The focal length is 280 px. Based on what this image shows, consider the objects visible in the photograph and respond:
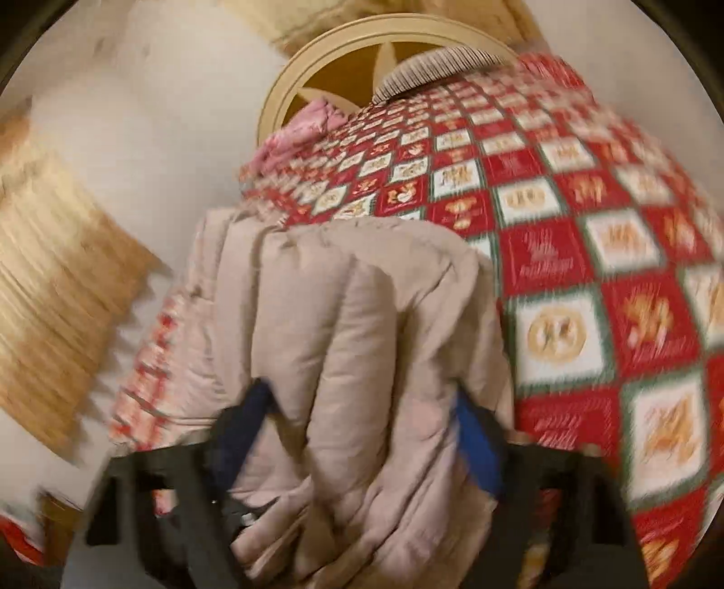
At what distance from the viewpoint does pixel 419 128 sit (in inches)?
24.38

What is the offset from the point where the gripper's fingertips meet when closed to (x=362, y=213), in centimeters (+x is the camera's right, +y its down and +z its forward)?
(1.5, -20.2, 33.5)

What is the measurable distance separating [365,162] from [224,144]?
177.6 cm

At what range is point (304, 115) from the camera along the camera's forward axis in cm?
129.7

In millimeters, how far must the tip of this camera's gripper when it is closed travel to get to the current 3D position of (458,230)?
267

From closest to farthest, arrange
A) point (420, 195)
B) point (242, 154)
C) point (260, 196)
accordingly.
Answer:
1. point (420, 195)
2. point (260, 196)
3. point (242, 154)

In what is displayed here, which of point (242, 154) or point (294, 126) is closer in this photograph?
point (294, 126)

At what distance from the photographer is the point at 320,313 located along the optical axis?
0.111 m

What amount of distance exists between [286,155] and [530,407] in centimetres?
148.7

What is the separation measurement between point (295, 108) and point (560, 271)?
1.841 m

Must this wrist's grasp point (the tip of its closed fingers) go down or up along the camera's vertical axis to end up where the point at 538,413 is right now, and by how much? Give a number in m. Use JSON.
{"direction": "down", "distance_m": 0.041}

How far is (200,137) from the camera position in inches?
66.40

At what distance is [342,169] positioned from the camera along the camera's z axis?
2.254 ft

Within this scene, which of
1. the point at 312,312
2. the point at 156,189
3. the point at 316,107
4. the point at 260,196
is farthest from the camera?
the point at 156,189

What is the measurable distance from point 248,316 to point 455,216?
30.7 cm

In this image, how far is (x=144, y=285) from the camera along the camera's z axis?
147.7 cm

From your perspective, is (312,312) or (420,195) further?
(420,195)

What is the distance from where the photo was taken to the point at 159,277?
5.202ft

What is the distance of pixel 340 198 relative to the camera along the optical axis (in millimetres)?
564

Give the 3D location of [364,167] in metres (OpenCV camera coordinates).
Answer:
(0.026, -0.338, 0.609)

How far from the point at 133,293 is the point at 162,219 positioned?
58.0cm

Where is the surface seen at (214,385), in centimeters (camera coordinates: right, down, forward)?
(-8.7, 4.8, 15.4)

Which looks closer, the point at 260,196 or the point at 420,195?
the point at 420,195

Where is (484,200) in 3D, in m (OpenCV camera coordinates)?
(0.177, -0.146, 0.326)

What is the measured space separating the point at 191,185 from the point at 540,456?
95.85 inches

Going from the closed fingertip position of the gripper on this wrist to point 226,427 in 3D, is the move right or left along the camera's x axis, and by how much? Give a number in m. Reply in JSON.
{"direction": "left", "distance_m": 0.041}

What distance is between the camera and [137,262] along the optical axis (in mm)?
1424
